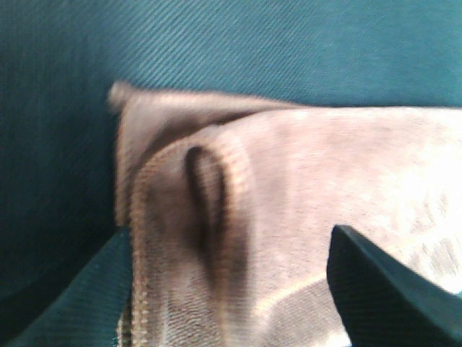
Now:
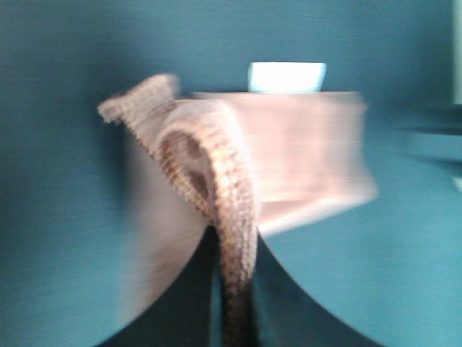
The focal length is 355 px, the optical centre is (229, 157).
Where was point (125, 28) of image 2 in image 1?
[327, 18]
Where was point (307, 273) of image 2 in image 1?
out of view
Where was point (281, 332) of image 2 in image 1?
on the gripper
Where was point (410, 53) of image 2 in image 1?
out of view
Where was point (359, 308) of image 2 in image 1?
out of view
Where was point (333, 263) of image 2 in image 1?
out of view
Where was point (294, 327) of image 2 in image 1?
on the gripper
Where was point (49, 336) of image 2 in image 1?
out of view
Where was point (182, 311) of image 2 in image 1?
on the gripper
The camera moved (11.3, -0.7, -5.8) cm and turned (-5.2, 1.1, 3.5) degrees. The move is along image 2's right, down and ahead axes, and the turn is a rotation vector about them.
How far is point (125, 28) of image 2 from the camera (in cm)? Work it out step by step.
In image 1: (327, 18)
Lens distortion: small
Without the rotation = (327, 18) rotated by (5.2, -1.1, -3.5) degrees = (314, -26)
Shift in x = 314 - 125 = 189 px
Pixels from centre = 314 - 229 = 85 px
Depth = (focal length * move right - pixels from centre * move ahead) / shift = (355 * 11.3 - 85 * (-5.8)) / 189 = (4011.5 - (-493)) / 189 = 4504.5 / 189 = 23.8 cm
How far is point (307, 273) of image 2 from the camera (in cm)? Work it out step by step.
In image 1: out of view, so can't triangulate
Depth ~ 35.4 cm
